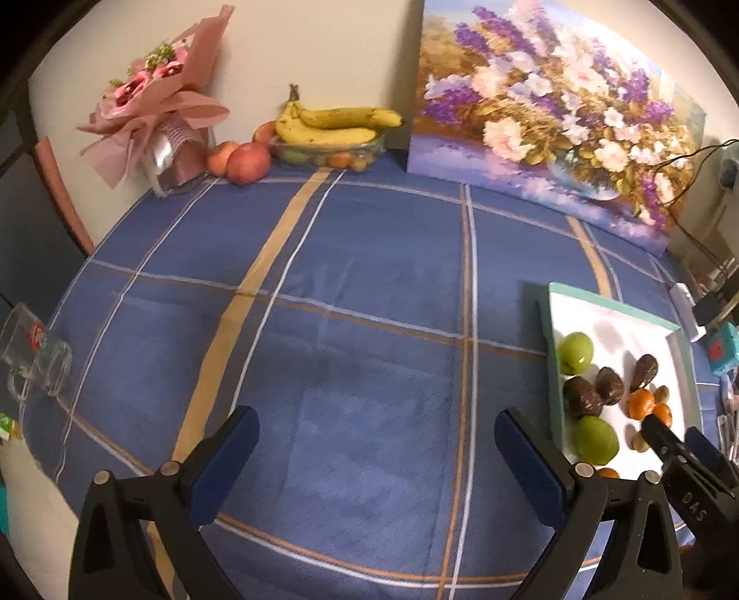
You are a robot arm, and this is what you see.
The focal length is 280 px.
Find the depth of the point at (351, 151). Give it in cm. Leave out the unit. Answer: 37.6
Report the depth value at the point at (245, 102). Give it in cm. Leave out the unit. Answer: 37.7
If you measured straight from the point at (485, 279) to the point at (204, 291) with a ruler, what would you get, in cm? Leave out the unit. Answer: 30.6
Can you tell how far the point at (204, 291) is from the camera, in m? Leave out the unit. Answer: 0.268
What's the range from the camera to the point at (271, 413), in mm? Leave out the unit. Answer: 208
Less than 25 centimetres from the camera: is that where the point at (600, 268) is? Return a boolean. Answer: False
